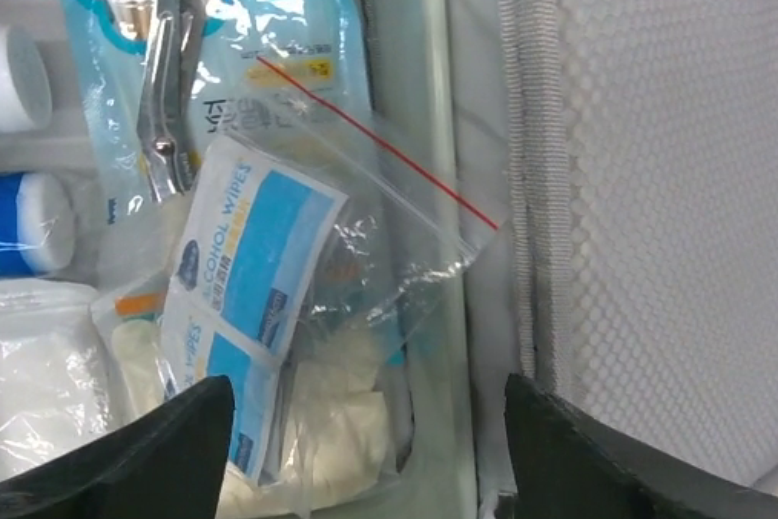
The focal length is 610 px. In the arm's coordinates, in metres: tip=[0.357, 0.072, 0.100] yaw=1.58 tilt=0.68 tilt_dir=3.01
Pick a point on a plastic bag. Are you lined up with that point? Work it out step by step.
Plastic bag: pixel (14, 346)
Spot straight below the gripper: (348, 334)
Error right in the image ~ -0.109 m
Error up in the image ~ -0.001 m
Image right, in the arm's axes = (cos(yaw), sin(yaw)) = (cos(1.58), sin(1.58)) = (-0.009, 1.000)
Image up, in the arm's axes = (-sin(yaw), cos(yaw)) = (-1.000, -0.009)
Move = error right * image right + error up * image up = -0.109 * (-0.009, 1.000) + (-0.001) * (-1.000, -0.009) = (0.002, -0.109) m
New position = tip + move = (0.357, 0.072) + (0.002, -0.109) = (0.359, -0.037) m
Length of the move = sqrt(0.002**2 + (-0.109)**2) = 0.109 m
Lined up (within 0.02 m)? 0.109 >= 0.02, so no
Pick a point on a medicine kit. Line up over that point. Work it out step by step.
Medicine kit: pixel (276, 169)
Spot straight below the gripper: (348, 334)
Error right in the image ~ -0.022 m
Error up in the image ~ 0.054 m
Image right, in the arm's axes = (cos(yaw), sin(yaw)) = (cos(1.58), sin(1.58)) = (-0.009, 1.000)
Image up, in the arm's axes = (-sin(yaw), cos(yaw)) = (-1.000, -0.009)
Move = error right * image right + error up * image up = -0.022 * (-0.009, 1.000) + 0.054 * (-1.000, -0.009) = (-0.054, -0.022) m
New position = tip + move = (0.357, 0.072) + (-0.054, -0.022) = (0.303, 0.050) m
Length of the move = sqrt((-0.054)**2 + (-0.022)**2) = 0.058 m
Lined up before the move (within 0.02 m)? 0.058 >= 0.02, so no
